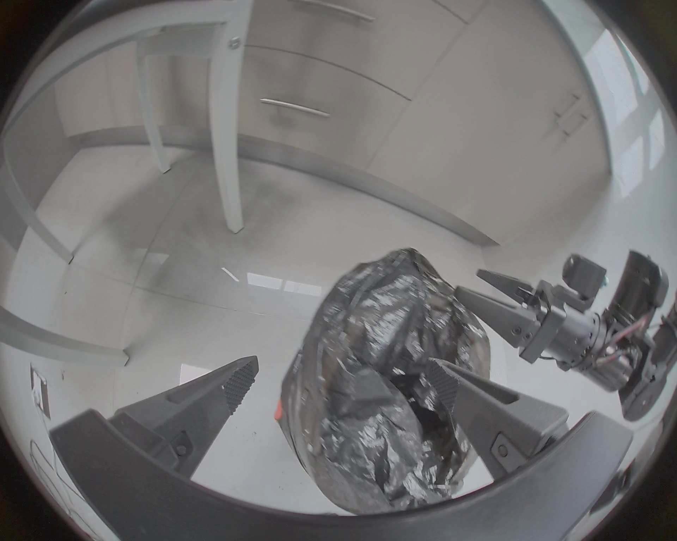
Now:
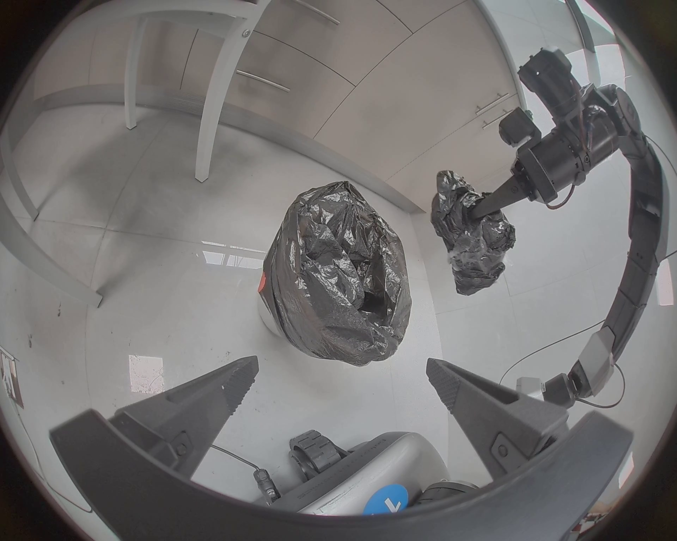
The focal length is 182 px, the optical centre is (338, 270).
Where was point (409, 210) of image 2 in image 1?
[480, 242]
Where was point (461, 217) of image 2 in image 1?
moved
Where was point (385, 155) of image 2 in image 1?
[452, 183]
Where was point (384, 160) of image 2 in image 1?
[451, 190]
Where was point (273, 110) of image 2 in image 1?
[313, 141]
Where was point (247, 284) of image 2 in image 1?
[282, 359]
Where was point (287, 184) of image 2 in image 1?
[336, 228]
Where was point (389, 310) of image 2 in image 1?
[454, 464]
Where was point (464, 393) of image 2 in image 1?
on the gripper
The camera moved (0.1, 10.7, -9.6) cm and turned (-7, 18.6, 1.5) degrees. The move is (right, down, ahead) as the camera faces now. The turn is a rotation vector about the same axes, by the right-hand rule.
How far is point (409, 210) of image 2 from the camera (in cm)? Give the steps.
Same point in image 1: (480, 242)
Lens distortion: too large to triangulate
Depth by eye ≈ 108.1 cm
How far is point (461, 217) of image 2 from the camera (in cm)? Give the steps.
Same point in image 1: it moved, so can't triangulate
Depth by eye ≈ 18.3 cm
